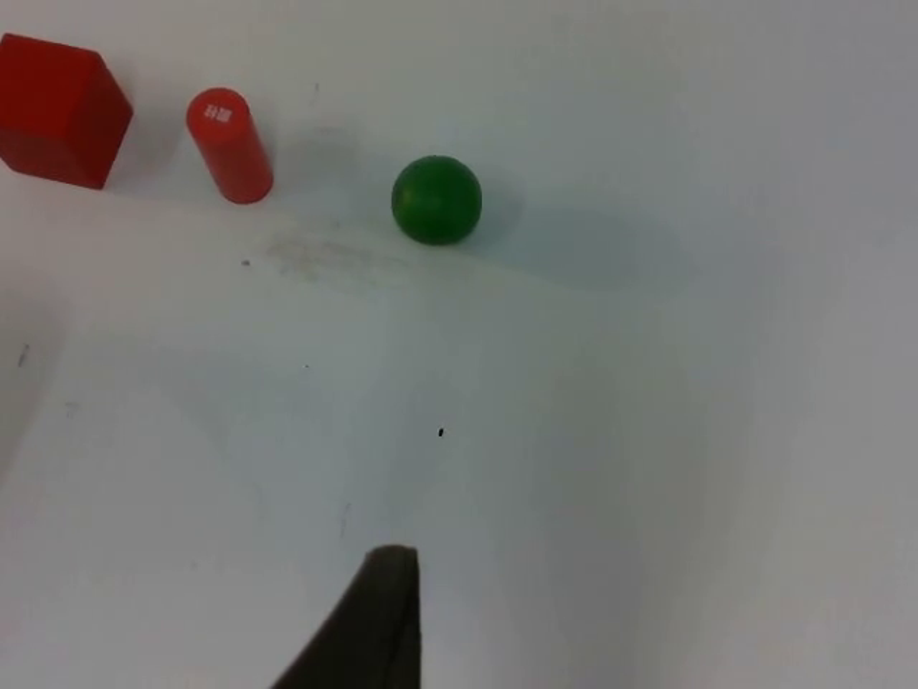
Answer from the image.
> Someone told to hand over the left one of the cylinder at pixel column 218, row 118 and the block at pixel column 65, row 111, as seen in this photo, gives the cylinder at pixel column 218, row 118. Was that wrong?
yes
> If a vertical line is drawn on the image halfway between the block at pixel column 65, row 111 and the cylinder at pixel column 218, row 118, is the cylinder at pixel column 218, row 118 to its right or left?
right
